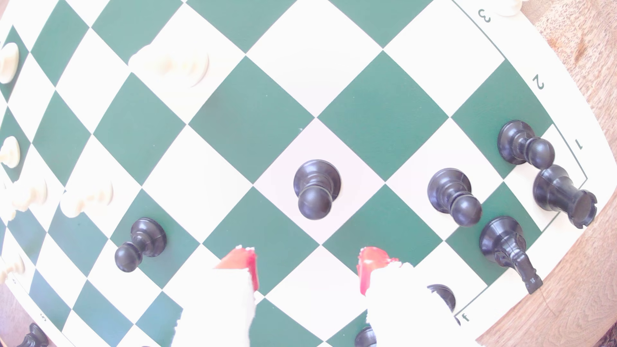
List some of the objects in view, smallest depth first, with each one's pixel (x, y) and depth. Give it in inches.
- white chess pawn: [185, 66], 5.2 in
- white chess pawn: [73, 202], 5.3 in
- black chess pawn: [518, 143], 5.5 in
- black chess pawn: [553, 189], 5.5 in
- black chess pawn: [317, 183], 5.7 in
- white chess pawn: [24, 192], 5.7 in
- black chess pawn: [449, 190], 5.7 in
- black chess pawn: [502, 241], 5.7 in
- green and white chessboard: [165, 137], 6.1 in
- black chess pawn: [148, 238], 6.2 in
- black chess pawn: [446, 294], 6.5 in

